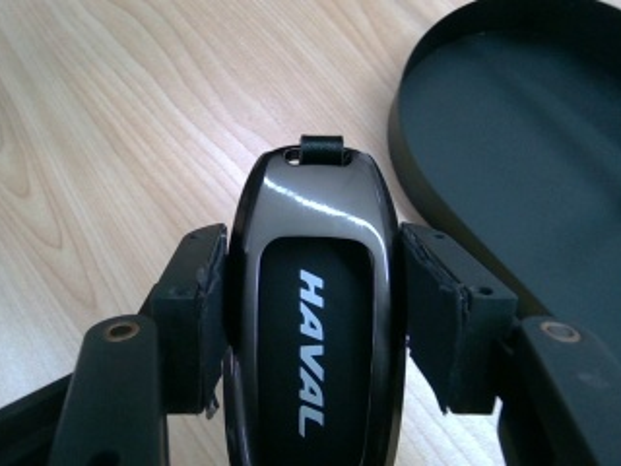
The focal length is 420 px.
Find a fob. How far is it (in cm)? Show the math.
Position in the image: (313, 364)
Opposite edges: (228, 300), (391, 300)
Size in pixels = 391 - 228 = 163 px
Real size ≈ 3.5 cm
Depth = focal length · real size / size in pixels = 420 · 3.5 / 163 = 9.0 cm
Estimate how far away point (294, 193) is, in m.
0.096
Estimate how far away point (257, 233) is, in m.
0.091
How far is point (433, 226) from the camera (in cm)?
22.3
